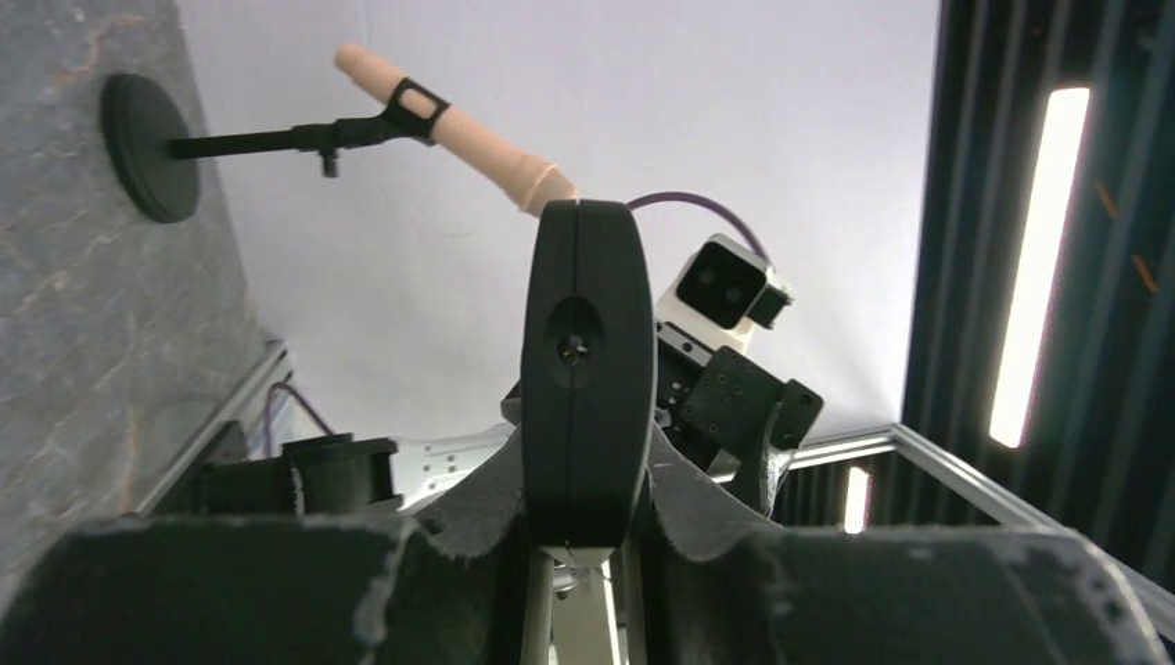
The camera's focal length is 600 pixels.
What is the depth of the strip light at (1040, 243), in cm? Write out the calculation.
Real size ≈ 119.7 cm
Edges: (1002, 444), (1070, 88)
Size in pixels = √((1070 - 1002)² + (444 - 88)²) = 362 px
Distance = focal length × real size / size in pixels = 600 × 119.7 / 362 = 198.4 cm
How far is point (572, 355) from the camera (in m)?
0.076
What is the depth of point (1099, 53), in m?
1.780
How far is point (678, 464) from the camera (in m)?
0.100
